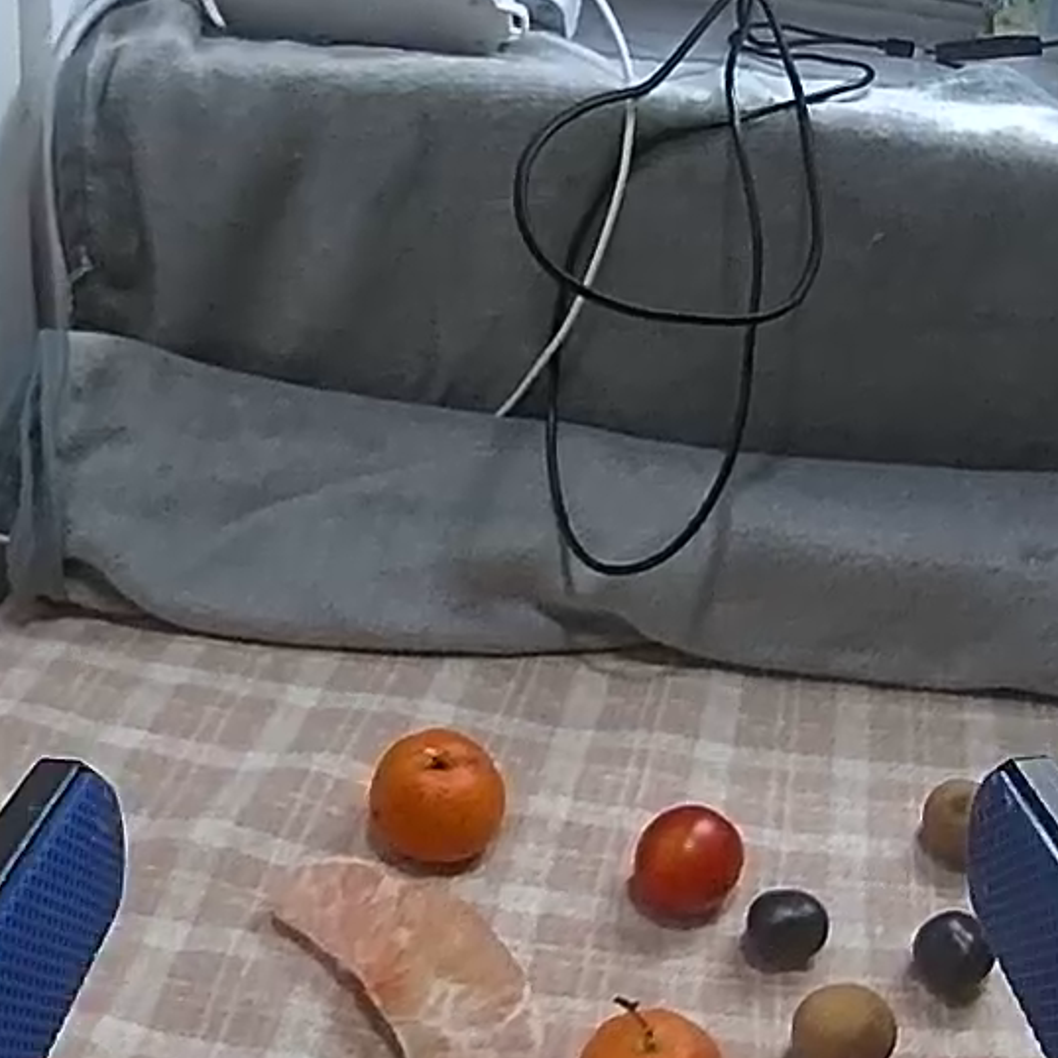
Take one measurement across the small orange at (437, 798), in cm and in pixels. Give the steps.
Actual span ≈ 4.0 cm
Endpoints: (368, 798), (504, 798)
Span in pixels = 504 - 368 = 136 px
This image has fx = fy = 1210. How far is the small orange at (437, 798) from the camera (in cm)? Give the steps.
Depth = focal length · actual span / span in pixels = 1210 · 4.0 / 136 = 35.6 cm
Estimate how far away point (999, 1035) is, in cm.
29.6
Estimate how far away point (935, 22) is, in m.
1.07
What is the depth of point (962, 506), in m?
0.43
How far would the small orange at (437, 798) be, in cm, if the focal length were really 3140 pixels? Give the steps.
Depth = focal length · actual span / span in pixels = 3140 · 4.0 / 136 = 92.4 cm
